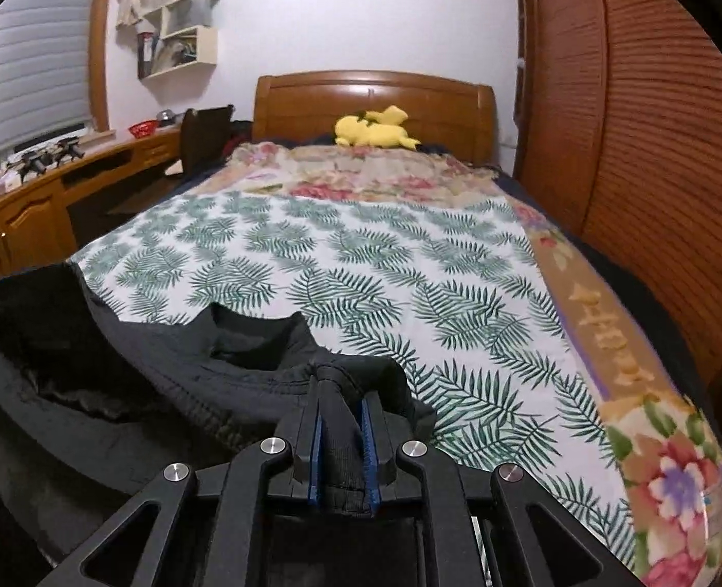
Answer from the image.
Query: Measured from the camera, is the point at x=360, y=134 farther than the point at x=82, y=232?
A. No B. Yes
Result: B.
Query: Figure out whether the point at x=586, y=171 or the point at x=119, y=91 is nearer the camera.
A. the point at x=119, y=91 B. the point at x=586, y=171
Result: B.
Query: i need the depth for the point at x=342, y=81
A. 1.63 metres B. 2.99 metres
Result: A.
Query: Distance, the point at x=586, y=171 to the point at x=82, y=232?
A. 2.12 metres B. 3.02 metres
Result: A.
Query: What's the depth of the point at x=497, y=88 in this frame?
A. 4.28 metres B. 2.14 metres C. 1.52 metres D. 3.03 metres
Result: C.
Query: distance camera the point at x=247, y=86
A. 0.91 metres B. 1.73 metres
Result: B.
